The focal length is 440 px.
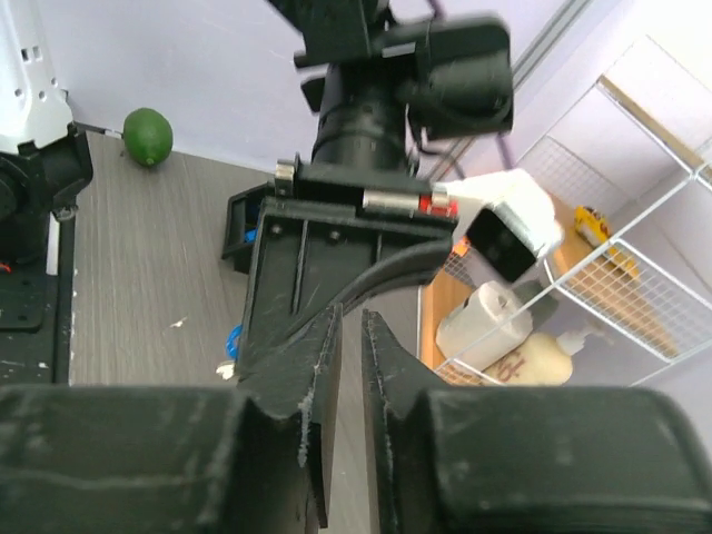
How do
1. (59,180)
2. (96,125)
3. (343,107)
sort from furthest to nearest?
1. (96,125)
2. (59,180)
3. (343,107)

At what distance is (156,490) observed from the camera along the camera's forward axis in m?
0.032

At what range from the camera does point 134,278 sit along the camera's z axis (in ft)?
1.586

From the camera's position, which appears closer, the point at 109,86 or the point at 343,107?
the point at 343,107

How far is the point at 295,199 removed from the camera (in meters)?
0.222

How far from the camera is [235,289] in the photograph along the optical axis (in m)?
0.550

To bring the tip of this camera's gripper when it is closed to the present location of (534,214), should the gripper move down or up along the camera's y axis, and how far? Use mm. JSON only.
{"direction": "up", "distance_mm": 46}

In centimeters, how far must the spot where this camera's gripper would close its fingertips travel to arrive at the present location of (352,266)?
7.7

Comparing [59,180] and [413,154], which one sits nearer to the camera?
[413,154]

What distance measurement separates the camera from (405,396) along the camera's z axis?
7.5cm

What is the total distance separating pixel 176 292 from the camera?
50.2 centimetres

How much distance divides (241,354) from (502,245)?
15.0cm

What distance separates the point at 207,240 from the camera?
0.580 m

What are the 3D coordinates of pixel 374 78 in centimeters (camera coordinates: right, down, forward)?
(1.0, -11.4, 26.3)

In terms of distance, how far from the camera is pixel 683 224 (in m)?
0.640

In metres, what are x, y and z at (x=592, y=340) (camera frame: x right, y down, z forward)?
(0.393, 0.124, 0.723)

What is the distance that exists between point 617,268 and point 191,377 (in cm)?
54.6

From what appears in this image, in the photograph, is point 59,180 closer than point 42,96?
No

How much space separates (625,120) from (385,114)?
0.635 metres

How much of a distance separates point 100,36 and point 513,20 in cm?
66.7

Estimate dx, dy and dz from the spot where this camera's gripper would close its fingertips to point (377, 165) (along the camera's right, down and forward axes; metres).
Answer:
(0.014, -0.073, 0.089)

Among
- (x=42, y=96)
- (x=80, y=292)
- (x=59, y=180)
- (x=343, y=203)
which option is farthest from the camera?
(x=80, y=292)

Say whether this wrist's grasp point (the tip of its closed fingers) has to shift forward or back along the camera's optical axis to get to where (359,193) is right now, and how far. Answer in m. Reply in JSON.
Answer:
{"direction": "forward", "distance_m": 0.073}

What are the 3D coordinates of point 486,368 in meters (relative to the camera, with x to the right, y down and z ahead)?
(0.194, 0.154, 0.655)

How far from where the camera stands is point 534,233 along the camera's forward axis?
231mm

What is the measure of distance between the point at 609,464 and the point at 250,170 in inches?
29.96

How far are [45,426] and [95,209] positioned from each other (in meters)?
0.570
